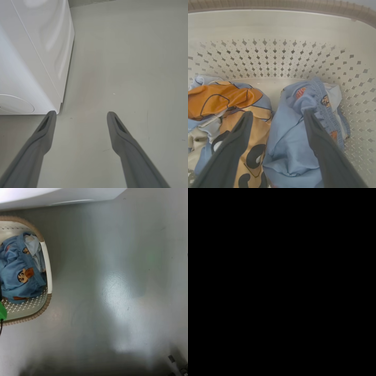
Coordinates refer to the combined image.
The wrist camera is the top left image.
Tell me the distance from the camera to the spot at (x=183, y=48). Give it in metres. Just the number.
0.488
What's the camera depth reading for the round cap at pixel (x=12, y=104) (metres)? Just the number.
0.296
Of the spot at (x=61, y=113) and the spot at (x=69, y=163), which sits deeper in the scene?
spot at (x=61, y=113)
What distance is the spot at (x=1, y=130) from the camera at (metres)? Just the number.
0.360
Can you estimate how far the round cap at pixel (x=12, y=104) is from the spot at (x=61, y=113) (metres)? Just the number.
0.135
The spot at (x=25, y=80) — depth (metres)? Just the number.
0.217
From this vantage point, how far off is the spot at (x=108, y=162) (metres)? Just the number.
0.298
